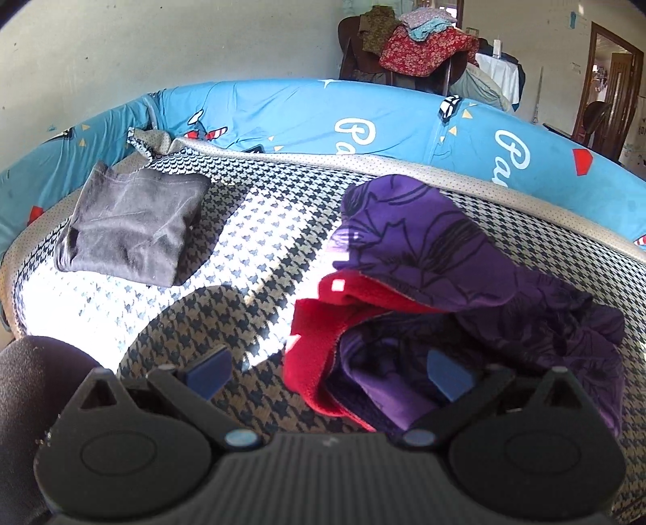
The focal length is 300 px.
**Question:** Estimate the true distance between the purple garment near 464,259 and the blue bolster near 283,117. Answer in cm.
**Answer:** 53.6 centimeters

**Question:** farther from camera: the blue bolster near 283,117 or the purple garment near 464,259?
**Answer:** the blue bolster

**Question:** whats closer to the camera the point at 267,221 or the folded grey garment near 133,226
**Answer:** the folded grey garment near 133,226

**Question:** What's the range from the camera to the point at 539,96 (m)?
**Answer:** 2.550 meters

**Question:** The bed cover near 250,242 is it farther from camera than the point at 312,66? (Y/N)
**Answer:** N

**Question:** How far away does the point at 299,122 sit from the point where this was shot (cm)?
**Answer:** 55.6 centimeters

